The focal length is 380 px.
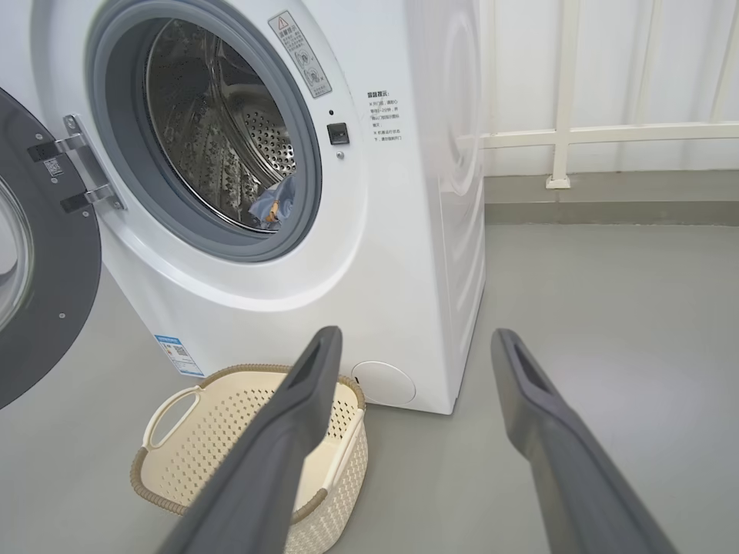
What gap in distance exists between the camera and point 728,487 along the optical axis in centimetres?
42.1

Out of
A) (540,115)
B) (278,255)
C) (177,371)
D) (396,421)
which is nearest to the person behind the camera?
(278,255)

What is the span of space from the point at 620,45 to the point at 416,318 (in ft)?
3.170

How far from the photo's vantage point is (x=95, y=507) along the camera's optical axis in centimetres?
60.8

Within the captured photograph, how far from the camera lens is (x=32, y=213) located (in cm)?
48.8

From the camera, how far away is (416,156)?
369 mm

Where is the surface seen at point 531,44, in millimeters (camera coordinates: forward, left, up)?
(936, -418, 604)

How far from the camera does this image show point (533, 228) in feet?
3.747

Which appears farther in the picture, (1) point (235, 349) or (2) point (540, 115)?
(2) point (540, 115)

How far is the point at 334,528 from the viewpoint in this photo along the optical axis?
452 mm

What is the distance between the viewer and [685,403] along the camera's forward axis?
53.2 centimetres

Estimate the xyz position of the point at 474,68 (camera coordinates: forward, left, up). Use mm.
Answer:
(556, -158, 314)

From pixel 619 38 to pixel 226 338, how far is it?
45.42 inches

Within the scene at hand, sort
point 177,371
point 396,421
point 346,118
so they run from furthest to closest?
point 177,371 → point 396,421 → point 346,118

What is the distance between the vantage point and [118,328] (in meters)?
1.065

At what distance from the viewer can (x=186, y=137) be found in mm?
672

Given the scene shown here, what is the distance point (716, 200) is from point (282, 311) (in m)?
1.160

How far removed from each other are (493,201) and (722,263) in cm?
58.9

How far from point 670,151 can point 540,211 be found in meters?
0.417

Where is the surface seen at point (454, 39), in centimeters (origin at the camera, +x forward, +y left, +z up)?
(44.4, -10.2, 28.6)

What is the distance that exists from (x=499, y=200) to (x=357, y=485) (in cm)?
91.1

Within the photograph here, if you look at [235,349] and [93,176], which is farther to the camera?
[235,349]

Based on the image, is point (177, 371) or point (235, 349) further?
point (177, 371)
